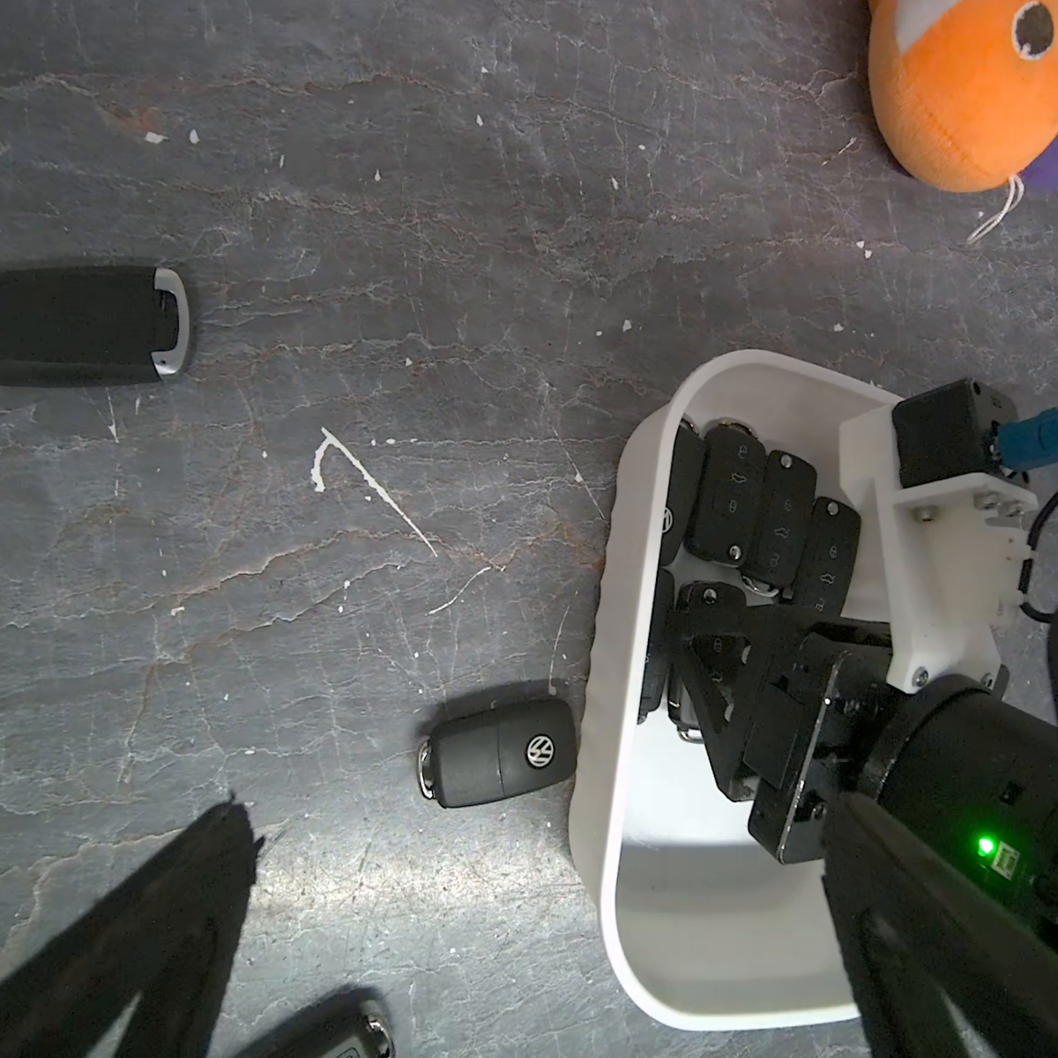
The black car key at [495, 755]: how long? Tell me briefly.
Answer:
Looks like 2.7 inches.
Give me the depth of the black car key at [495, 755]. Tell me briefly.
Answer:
Somewhere near 9.8 inches.
